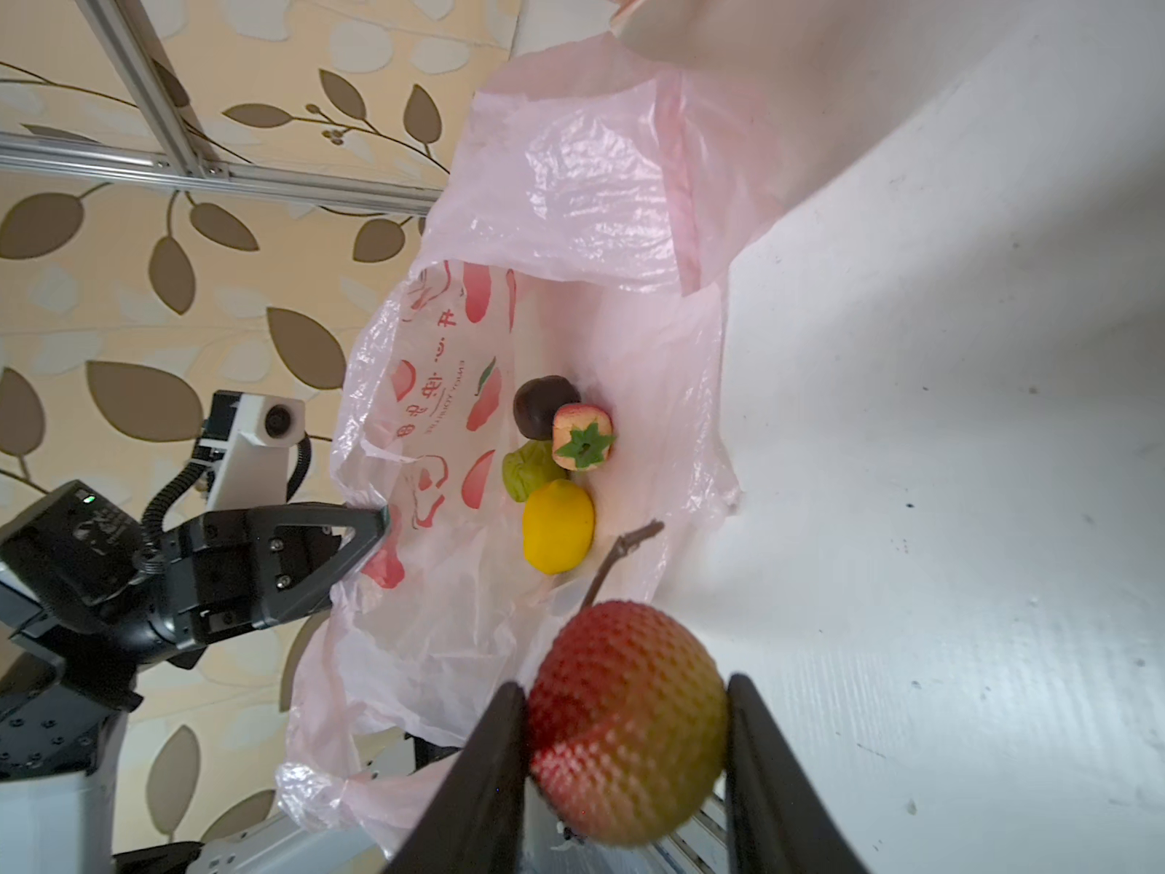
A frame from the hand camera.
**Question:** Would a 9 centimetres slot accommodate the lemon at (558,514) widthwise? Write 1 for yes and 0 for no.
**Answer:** 1

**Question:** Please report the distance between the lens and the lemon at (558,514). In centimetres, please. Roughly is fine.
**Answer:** I'd estimate 41 centimetres.

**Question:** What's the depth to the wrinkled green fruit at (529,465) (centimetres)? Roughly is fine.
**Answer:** 47 centimetres from the camera.

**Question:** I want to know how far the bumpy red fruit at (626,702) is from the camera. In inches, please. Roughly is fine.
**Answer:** 3 inches from the camera.

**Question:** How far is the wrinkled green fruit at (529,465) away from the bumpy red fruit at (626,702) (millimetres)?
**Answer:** Around 403 millimetres, point to point.

